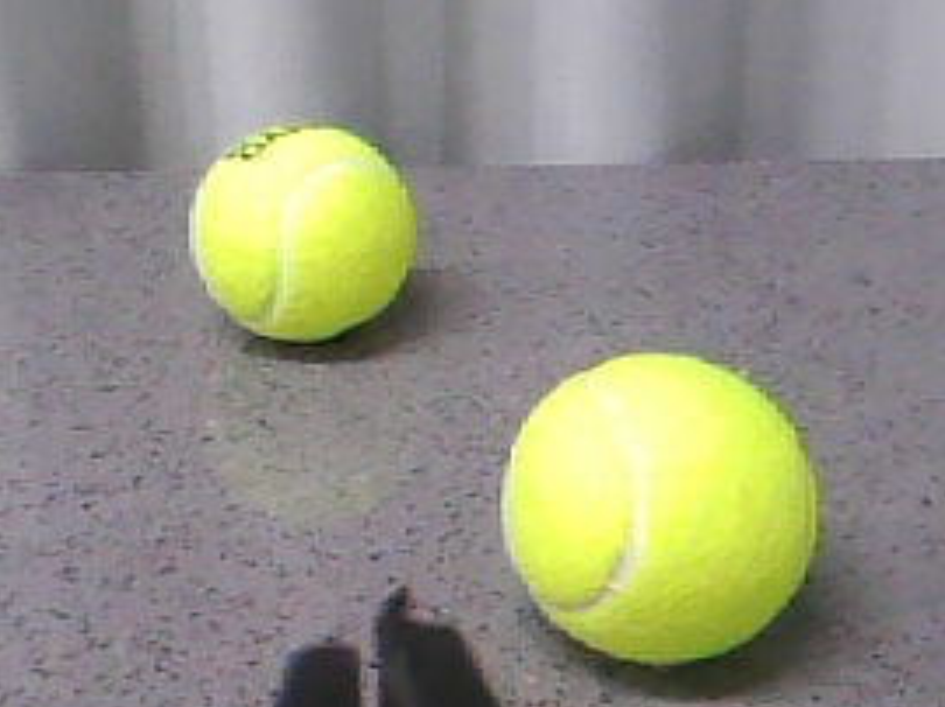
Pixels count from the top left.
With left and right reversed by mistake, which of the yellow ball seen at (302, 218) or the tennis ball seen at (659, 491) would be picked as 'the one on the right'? the yellow ball
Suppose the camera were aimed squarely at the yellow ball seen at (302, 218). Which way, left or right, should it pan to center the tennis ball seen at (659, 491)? right
